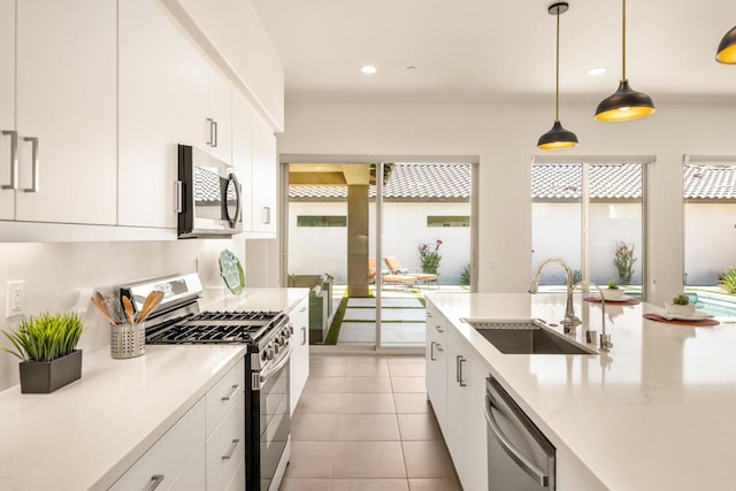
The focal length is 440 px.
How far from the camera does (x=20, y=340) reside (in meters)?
1.31

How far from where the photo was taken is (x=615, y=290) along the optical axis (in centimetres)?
317

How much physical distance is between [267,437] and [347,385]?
6.64ft

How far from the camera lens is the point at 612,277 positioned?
5.31 m

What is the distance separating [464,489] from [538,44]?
3.34 metres

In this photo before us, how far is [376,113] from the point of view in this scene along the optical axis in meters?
5.04

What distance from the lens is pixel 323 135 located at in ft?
16.5

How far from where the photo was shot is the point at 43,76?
106 cm

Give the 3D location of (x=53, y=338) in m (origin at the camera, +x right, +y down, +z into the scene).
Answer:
(-0.96, 0.28, 1.33)

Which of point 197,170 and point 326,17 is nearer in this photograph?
point 197,170

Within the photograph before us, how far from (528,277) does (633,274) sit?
53.0 inches

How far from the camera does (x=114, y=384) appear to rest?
1398mm

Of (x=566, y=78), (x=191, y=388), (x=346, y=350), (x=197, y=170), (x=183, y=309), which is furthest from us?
(x=346, y=350)

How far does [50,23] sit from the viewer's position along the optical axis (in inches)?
42.5

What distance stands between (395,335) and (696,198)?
3928 millimetres

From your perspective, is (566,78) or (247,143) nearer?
(247,143)

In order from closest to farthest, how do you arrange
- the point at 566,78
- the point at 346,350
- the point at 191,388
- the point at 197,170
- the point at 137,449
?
the point at 137,449, the point at 191,388, the point at 197,170, the point at 566,78, the point at 346,350

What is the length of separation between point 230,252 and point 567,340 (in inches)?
98.5

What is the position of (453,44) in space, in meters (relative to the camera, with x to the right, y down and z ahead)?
(0.71, -1.68, 3.64)

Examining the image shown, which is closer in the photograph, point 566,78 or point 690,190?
point 566,78

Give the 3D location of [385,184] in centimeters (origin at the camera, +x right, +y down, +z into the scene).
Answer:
(21, -72, 518)

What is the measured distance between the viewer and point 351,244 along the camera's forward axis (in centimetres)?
520

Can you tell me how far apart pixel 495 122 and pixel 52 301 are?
4.67 metres
